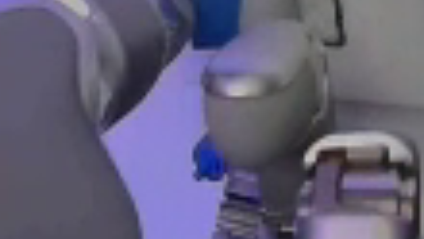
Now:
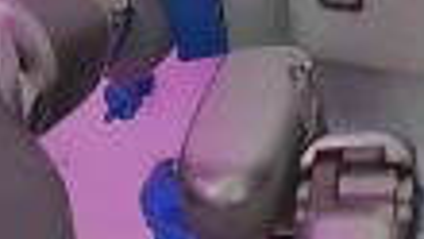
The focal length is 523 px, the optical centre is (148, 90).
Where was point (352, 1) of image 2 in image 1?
out of view
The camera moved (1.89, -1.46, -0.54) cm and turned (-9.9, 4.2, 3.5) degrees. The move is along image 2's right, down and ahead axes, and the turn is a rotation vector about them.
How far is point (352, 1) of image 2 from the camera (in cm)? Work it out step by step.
In image 1: out of view, so can't triangulate
Depth by eye ≈ 11.4 cm
